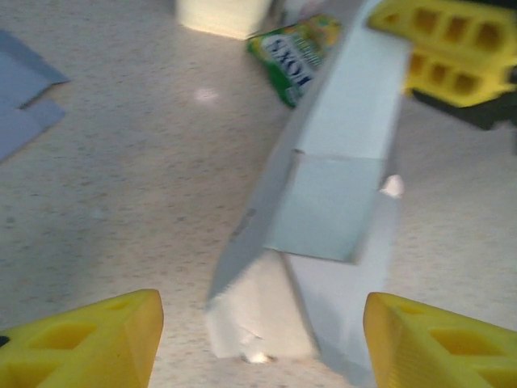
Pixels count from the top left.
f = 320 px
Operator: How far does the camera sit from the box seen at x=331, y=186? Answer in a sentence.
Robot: The camera is separated from the box seen at x=331, y=186 by 3.5 in.
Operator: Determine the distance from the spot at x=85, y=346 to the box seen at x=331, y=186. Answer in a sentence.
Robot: Measured in 3D, the distance from the spot at x=85, y=346 to the box seen at x=331, y=186 is 2.7 in.
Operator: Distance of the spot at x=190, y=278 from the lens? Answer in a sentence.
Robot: From where the picture was taken, the spot at x=190, y=278 is about 10.7 in away.
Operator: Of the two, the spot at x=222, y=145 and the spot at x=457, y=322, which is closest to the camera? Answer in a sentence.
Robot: Between the spot at x=457, y=322 and the spot at x=222, y=145, the nearer to the camera turns out to be the spot at x=457, y=322.
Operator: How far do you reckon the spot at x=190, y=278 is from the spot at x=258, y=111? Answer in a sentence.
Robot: The spot at x=190, y=278 and the spot at x=258, y=111 are 8.3 in apart.
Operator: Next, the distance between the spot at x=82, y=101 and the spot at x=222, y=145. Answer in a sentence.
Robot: Going straight from the spot at x=82, y=101 to the spot at x=222, y=145 covers 5.9 in.
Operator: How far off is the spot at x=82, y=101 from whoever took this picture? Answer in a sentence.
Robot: In this image, the depth of the spot at x=82, y=101 is roughly 12.7 in.
